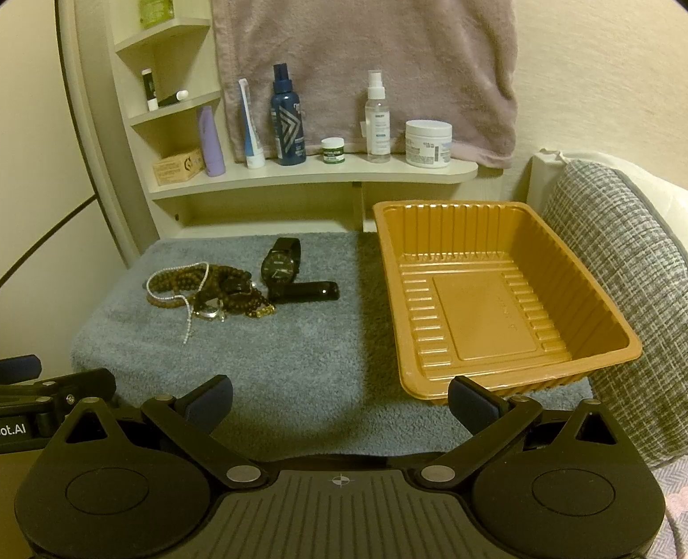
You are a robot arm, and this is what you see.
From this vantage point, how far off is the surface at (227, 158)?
approx. 19.5 in
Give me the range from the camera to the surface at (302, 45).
approx. 14.6 in
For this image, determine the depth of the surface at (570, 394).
approx. 9.4 in
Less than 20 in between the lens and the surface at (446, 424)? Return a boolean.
true
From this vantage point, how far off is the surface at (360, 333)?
approx. 12.4 in
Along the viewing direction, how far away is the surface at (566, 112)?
approx. 15.8 in
